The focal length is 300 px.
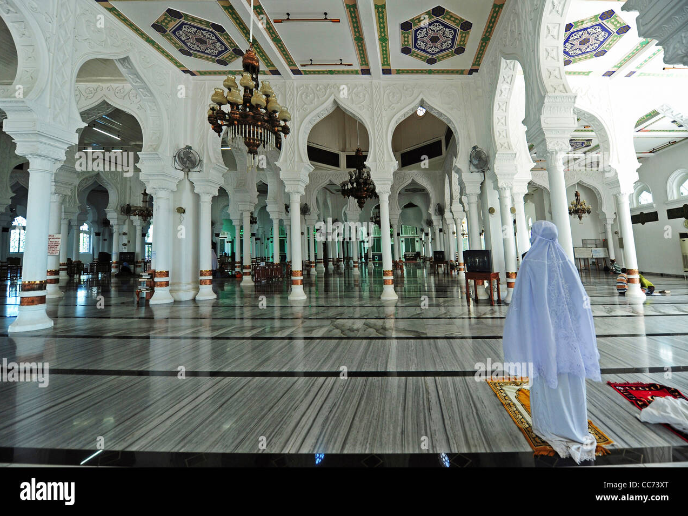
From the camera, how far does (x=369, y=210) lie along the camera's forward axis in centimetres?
1967

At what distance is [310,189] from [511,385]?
12734mm

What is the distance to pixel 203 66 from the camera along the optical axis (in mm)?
6314

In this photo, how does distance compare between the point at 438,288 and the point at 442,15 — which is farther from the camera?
the point at 438,288

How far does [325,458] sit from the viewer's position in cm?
134

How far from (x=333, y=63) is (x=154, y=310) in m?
6.01

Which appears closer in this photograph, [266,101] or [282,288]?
[266,101]

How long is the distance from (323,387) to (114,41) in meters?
6.55

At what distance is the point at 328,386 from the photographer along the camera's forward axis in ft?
7.04

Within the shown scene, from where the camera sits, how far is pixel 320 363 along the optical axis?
262 centimetres

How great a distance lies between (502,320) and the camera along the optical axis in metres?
4.12

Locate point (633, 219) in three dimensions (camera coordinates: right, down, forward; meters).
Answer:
(11.70, -1.57, 12.06)

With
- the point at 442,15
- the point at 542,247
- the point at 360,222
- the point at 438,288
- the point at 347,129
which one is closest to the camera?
the point at 542,247

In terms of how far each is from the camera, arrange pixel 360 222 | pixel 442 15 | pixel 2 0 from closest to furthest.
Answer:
pixel 2 0 → pixel 442 15 → pixel 360 222

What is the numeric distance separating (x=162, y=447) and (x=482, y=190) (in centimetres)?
707

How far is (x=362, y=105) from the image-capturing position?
6688mm

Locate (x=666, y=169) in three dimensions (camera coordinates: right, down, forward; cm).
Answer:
(1140, -314, 1054)

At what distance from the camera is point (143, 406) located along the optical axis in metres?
1.88

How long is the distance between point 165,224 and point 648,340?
774cm

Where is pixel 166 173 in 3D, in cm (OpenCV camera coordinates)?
(-366, -174, 615)

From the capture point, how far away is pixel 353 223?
1602cm

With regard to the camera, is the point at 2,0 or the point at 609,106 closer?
the point at 2,0

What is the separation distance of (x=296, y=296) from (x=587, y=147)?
11.5m
